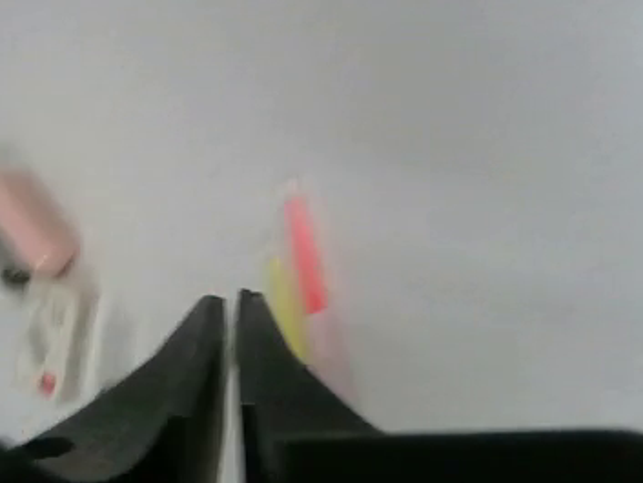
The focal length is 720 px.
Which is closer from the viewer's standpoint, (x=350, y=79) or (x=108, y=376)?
(x=350, y=79)

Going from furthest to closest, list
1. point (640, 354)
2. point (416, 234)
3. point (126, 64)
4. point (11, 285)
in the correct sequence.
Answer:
point (11, 285), point (126, 64), point (416, 234), point (640, 354)

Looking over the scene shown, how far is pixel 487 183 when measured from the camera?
254 mm

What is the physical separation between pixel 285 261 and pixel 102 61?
12.3cm

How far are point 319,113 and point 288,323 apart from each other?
0.267 ft

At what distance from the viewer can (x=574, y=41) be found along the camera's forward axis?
0.791ft

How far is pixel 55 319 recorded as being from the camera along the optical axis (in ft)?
1.029

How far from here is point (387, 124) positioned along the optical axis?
0.266m

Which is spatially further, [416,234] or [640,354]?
[416,234]

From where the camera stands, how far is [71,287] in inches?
12.42

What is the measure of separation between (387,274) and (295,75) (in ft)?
0.274

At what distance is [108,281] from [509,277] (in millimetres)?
171

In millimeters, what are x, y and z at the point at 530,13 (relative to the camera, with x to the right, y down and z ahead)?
(70, -77, 245)

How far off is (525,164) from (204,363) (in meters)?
0.175

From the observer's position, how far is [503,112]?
0.823 ft

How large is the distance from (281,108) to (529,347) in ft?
0.414

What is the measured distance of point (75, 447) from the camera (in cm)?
7.2

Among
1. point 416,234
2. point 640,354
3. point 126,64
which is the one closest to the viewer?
point 640,354

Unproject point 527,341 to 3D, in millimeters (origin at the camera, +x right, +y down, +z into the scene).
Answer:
(70, 34, 254)

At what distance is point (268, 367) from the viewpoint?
0.334 feet

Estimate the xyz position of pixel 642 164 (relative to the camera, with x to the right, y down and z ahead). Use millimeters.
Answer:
(101, -25, 237)

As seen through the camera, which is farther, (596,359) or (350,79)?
(350,79)

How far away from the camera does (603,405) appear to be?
24.6 centimetres
